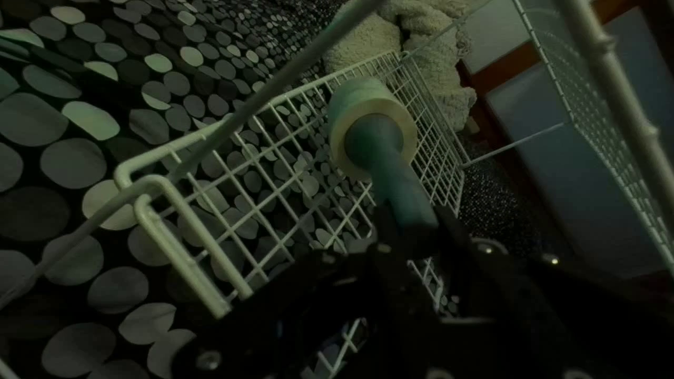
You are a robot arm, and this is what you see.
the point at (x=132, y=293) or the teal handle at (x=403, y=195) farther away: The point at (x=132, y=293).
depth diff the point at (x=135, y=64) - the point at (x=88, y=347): 14 cm.
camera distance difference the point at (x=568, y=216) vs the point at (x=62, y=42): 120 cm.
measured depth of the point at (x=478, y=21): 128 cm.
